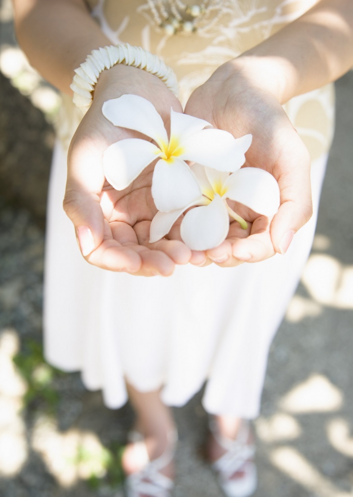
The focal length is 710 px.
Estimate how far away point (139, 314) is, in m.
0.639
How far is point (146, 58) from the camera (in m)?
0.507
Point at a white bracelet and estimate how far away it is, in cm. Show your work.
Pixel: (111, 60)
Edges: (73, 79), (163, 62)
Span in pixels = √((163 − 73)² + (79 − 62)²) = 92 px
Actual span ≈ 6.6 cm
Distance = focal length × actual span / span in pixels = 710 × 6.6 / 92 = 50.9 cm
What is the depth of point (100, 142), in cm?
46.3
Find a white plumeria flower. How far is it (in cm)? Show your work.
Pixel: (167, 150)
Edges: (112, 144), (240, 165)
Span in pixels = √((240 − 112)² + (165 − 144)²) = 130 px
Actual span ≈ 8.5 cm
Distance = focal length × actual span / span in pixels = 710 × 8.5 / 130 = 46.4 cm
